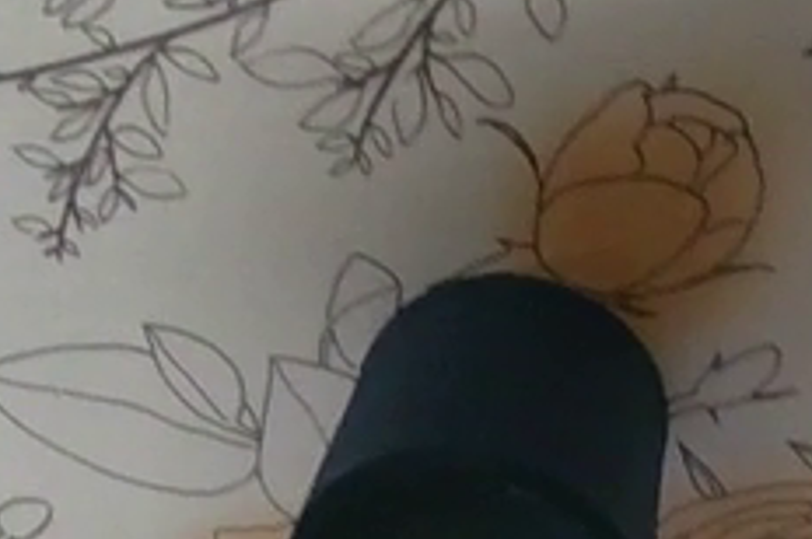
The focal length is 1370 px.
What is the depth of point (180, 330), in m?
0.114
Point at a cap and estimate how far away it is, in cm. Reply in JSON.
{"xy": [474, 509], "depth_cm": 8.7}
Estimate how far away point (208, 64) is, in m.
0.104
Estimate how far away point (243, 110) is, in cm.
10.5
